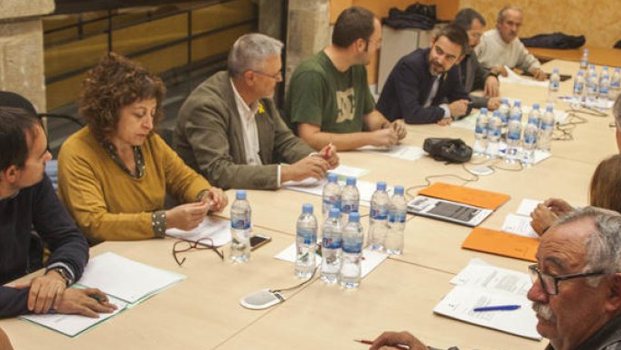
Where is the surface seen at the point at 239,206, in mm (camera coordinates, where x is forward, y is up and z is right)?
(3059, -118, -263)

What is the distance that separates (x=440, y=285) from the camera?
298 centimetres

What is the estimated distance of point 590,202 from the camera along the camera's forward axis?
9.01 feet

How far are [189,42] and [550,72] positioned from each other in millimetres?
3274

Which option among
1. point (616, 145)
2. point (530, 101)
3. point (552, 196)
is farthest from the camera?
point (530, 101)

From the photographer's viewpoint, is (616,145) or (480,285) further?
(616,145)

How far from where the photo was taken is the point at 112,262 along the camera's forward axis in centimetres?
302

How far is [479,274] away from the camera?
3.07 metres

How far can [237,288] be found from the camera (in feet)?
9.37

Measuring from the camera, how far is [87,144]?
10.9 ft

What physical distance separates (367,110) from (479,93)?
1.53m

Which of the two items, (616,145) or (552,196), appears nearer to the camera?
(552,196)

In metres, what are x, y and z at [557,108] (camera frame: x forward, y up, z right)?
(6.20, 0.48, 1.79)

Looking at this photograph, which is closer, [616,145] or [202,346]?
[202,346]

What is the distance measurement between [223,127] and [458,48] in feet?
6.53

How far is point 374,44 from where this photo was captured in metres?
4.80

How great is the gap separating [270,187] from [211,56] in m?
4.38

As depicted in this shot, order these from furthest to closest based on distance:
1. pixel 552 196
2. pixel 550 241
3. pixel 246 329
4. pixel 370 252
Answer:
pixel 552 196 → pixel 370 252 → pixel 246 329 → pixel 550 241

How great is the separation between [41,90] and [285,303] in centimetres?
274

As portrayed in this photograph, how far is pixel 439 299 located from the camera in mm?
2855

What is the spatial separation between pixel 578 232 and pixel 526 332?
2.05ft

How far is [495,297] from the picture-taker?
2880 mm

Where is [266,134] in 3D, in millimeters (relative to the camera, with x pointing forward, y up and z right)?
(4414, 216, -238)
